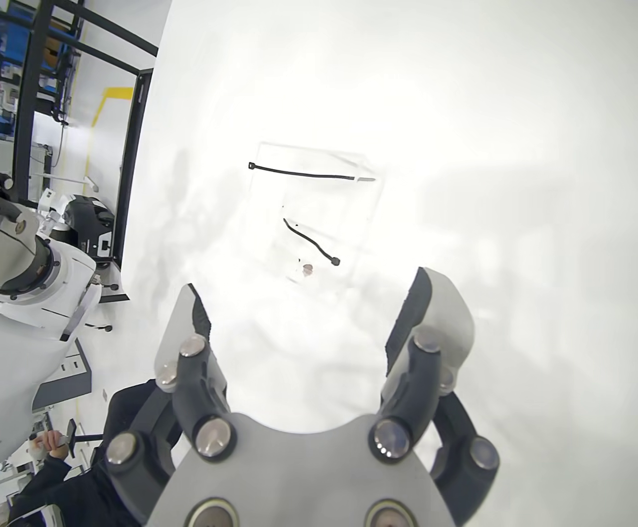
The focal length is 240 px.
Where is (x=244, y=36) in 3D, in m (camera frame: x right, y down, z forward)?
(-0.075, -0.255, 0.258)

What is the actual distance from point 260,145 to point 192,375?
0.234 meters

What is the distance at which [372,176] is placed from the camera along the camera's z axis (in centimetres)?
18.3

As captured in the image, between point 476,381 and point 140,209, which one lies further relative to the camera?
point 140,209

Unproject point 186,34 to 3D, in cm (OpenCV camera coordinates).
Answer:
(-18.1, -33.0, 32.5)

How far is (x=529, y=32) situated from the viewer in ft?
0.402

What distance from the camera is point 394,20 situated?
16.7cm

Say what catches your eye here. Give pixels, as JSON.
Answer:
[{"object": "clear tray", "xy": [329, 210]}, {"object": "curved tie", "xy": [311, 242]}, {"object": "straight tie", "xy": [309, 174]}]

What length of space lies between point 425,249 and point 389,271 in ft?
0.100

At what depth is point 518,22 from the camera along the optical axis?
0.410 feet

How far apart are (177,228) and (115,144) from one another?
2.220 m

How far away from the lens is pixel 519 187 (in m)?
0.133

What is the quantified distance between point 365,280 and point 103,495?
1.272 metres

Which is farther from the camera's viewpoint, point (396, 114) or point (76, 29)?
point (76, 29)

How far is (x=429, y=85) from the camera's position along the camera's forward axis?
15.7 centimetres

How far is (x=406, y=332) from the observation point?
83 mm

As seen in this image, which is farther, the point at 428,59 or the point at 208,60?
the point at 208,60

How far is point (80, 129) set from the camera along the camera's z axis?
2297 millimetres
